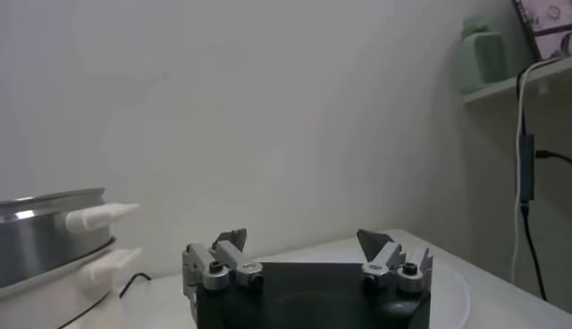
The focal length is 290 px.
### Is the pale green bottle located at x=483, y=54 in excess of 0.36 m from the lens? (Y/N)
Y

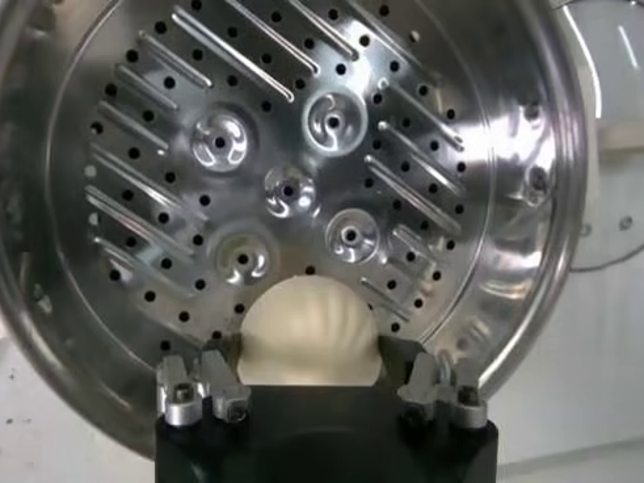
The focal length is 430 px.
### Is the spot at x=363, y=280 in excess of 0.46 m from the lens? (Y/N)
N

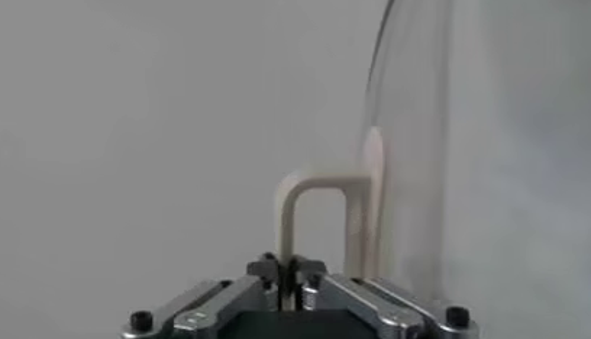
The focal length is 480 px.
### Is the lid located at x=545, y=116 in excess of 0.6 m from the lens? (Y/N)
N

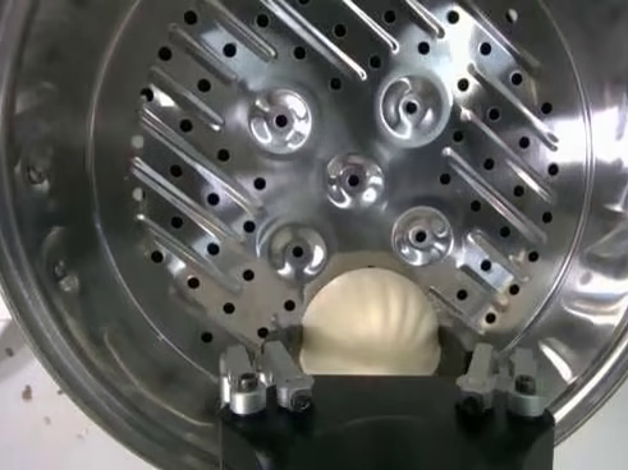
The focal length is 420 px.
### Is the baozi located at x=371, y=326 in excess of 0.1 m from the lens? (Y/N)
Y

